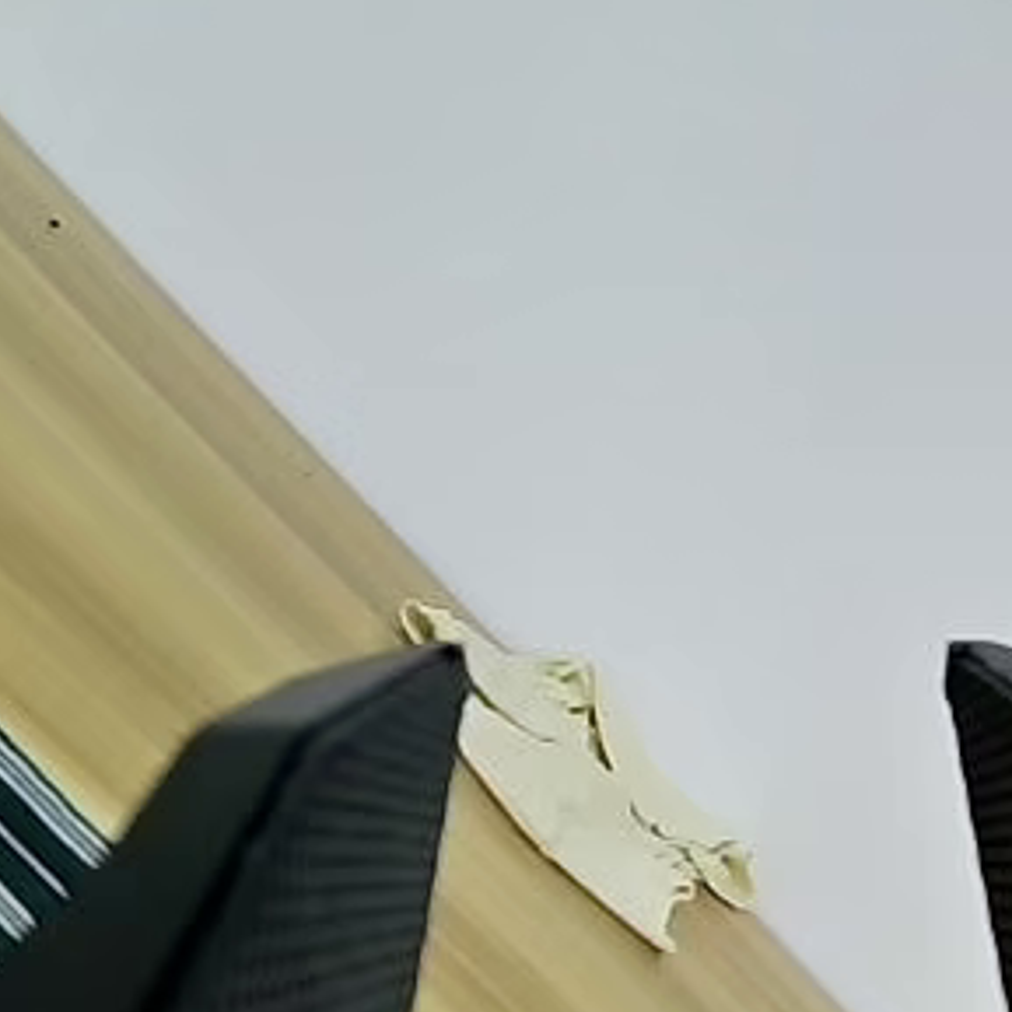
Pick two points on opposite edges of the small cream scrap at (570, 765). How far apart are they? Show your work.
True span ≈ 22.1 cm
Endpoints: (433, 604), (685, 901)
Span in pixels = √((685 − 433)² + (901 − 604)²) = 390 px
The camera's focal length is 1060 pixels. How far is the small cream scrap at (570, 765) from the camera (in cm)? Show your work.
Depth = focal length × true span / span in pixels = 1060 × 22.1 / 390 = 60.1 cm
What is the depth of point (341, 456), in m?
0.623
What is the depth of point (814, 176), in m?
0.591
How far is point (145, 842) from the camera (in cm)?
6.3
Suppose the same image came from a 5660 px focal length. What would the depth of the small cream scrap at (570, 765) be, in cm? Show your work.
Depth = focal length × true span / span in pixels = 5660 × 22.1 / 390 = 320.7 cm
